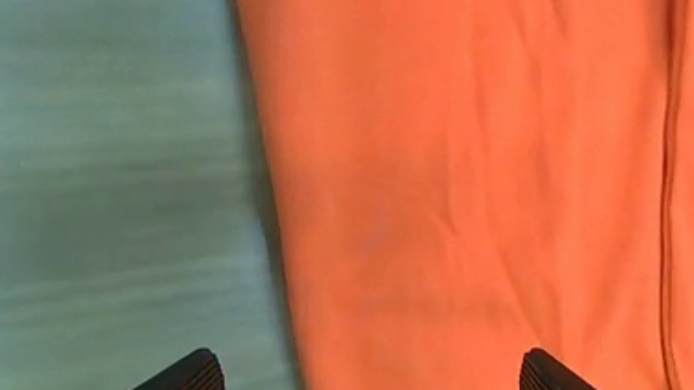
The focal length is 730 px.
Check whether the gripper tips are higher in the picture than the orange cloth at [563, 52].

no

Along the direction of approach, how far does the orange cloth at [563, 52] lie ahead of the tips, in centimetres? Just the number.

10.6

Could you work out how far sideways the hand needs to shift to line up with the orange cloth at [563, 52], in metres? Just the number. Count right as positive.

0.056

